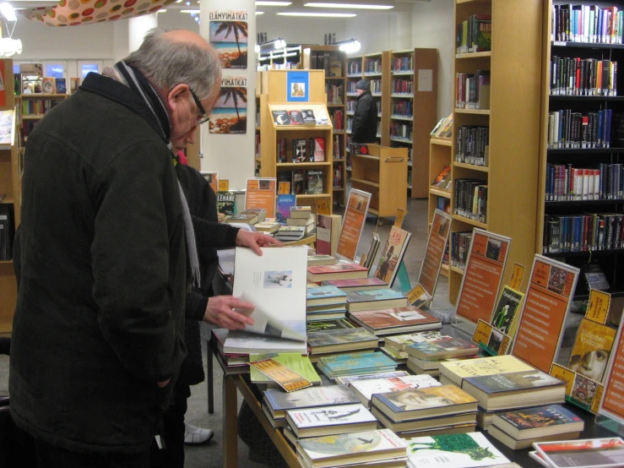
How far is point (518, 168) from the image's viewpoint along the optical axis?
4863 mm

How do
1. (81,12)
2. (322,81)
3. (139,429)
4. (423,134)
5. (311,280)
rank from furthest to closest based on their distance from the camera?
1. (423,134)
2. (322,81)
3. (81,12)
4. (311,280)
5. (139,429)

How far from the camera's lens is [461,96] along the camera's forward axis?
17.1 ft

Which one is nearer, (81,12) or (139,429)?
(139,429)

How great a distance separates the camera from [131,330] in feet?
4.25

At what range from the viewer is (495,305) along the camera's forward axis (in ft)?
7.32

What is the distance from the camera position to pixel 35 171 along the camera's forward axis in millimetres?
1390

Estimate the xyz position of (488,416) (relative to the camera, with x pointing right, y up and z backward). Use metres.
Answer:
(0.43, -0.44, -1.68)

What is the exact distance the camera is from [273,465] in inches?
102

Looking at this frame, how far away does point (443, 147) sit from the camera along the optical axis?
21.1 feet

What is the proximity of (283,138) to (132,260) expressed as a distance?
261 inches

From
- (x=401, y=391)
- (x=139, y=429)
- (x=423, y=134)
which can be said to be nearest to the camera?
(x=139, y=429)

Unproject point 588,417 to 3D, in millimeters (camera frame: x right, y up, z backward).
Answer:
(691, -460, -1745)

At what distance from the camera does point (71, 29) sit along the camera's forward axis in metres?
16.4

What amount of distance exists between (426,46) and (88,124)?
11804mm

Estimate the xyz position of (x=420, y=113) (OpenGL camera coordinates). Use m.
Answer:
(1.83, 2.04, -11.82)

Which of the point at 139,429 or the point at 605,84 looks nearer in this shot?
the point at 139,429

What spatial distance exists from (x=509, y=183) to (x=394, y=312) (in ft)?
8.95

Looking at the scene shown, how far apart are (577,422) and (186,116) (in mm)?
1140

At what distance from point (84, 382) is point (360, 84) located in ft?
33.0

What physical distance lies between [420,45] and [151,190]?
39.7 feet

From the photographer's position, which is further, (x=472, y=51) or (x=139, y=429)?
(x=472, y=51)

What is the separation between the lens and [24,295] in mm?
1438
